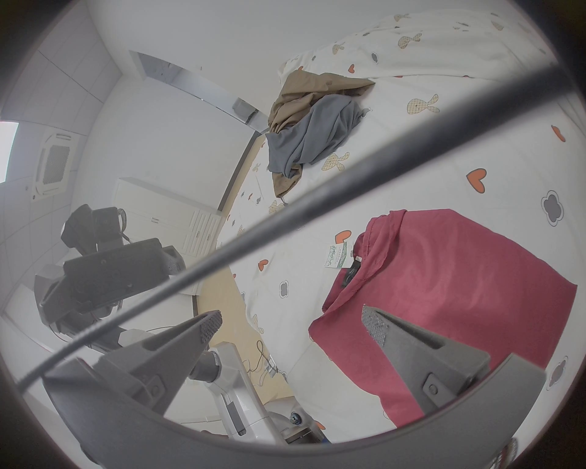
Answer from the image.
Taking depth into account, the point at x=392, y=273 and the point at x=286, y=103 are 555 mm apart.
The Euclidean distance from the point at x=221, y=195 to the point at x=389, y=334 measures 3297 mm.
The extra depth of the point at x=221, y=195 over the point at x=286, y=103 is 2479 mm.
The point at x=389, y=334 has a depth from the camera of 62 mm.
The point at x=392, y=273 lies at roughly 183 mm from the camera.
Looking through the camera, the point at x=227, y=158 is about 2763 mm away.
From the lens, the point at x=170, y=183 is about 2309 mm away.
The straight-line distance between the point at x=299, y=294 and the point at x=227, y=158 is 3183 mm.
